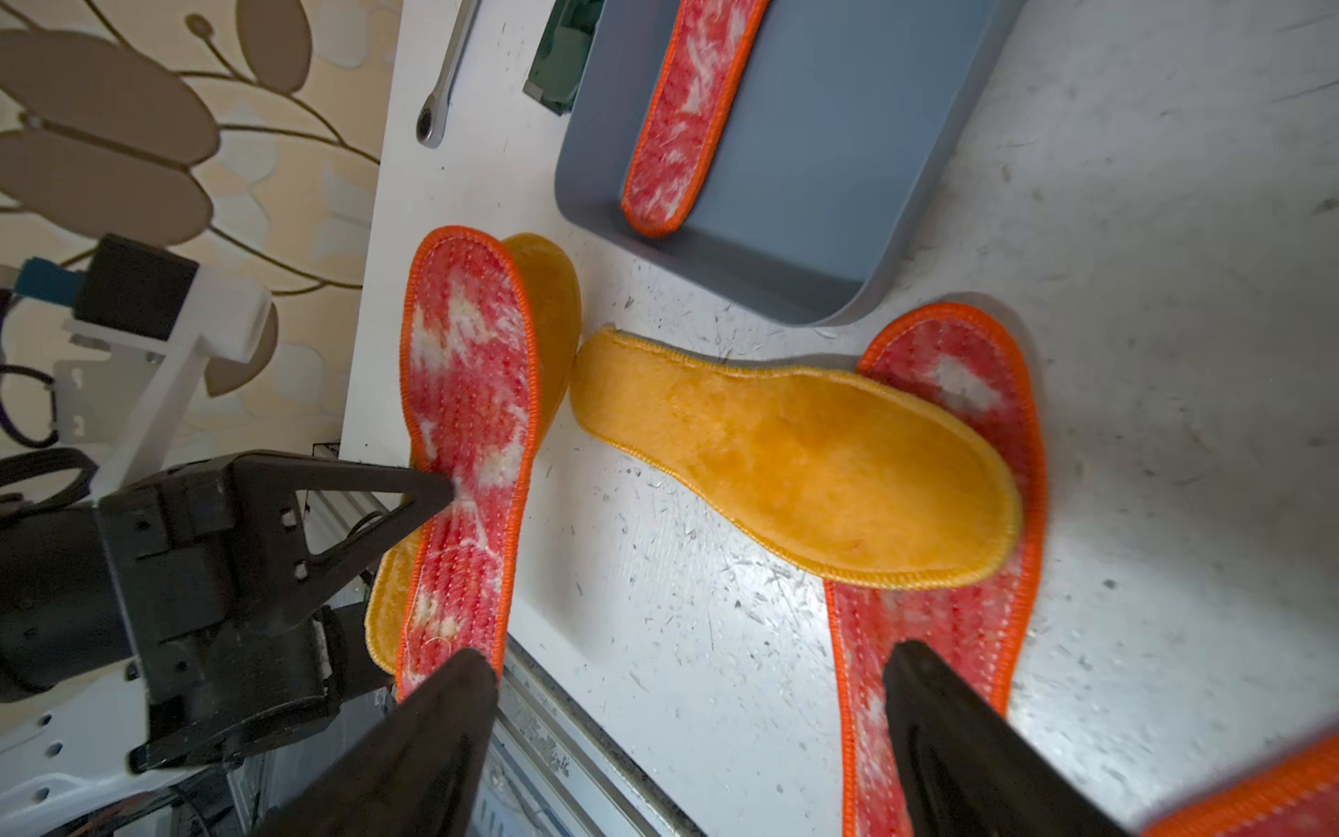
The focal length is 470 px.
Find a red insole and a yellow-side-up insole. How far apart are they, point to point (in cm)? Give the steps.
Red insole: at (946, 356), depth ≈ 17.3 cm
Yellow-side-up insole: at (853, 478), depth ≈ 18.3 cm
Gap across the image ≈ 5.3 cm
Depth gap = 18.3 - 17.3 = 1.0 cm
Total distance = √(gap across the image² + depth gap²) = √(5.3² + 1.0²) = 5.4 cm
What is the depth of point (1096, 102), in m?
0.15
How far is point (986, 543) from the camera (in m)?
0.15
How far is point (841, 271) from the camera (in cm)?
19.8
